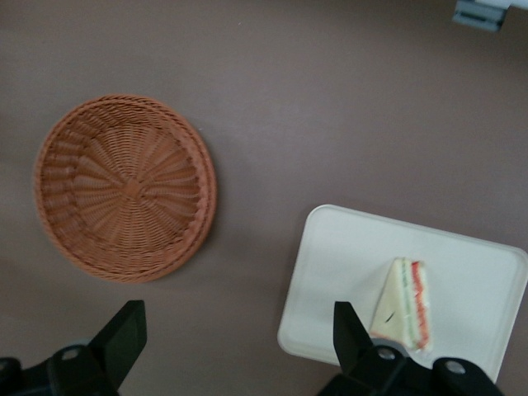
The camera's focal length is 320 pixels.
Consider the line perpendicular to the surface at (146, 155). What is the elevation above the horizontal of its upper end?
Around 90 deg.
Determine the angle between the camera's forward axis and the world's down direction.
Around 5 deg.
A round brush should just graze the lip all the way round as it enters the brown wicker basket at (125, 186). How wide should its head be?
Around 272 mm.
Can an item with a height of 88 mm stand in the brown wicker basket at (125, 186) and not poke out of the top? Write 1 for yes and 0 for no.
0
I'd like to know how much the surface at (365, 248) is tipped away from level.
Around 0 deg.
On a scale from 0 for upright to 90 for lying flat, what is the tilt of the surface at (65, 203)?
Around 36 deg.
